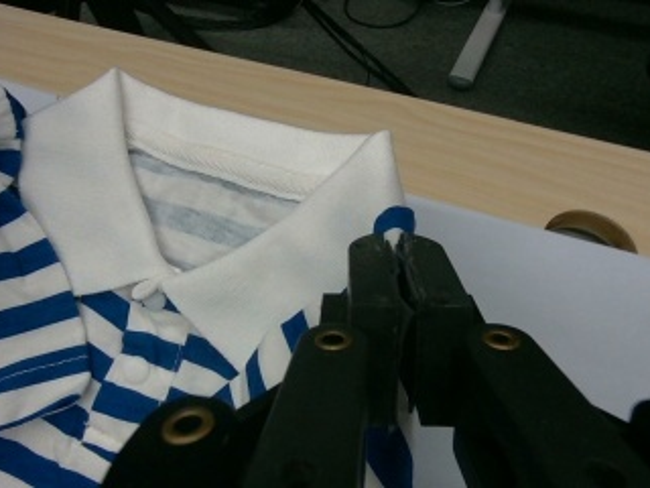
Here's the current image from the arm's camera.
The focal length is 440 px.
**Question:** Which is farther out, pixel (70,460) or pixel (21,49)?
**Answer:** Pixel (21,49), I'd say.

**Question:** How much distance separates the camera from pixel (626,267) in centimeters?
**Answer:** Its depth is about 19.5 centimetres.

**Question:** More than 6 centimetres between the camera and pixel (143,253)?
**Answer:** Yes

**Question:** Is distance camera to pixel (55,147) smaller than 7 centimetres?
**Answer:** No

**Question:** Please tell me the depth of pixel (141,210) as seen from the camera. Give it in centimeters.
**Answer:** Its depth is about 14.9 centimetres.

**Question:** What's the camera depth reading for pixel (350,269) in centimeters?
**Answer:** 8.5 centimetres or so.

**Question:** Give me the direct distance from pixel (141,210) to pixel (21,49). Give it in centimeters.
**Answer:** Estimated: 33.2 centimetres.

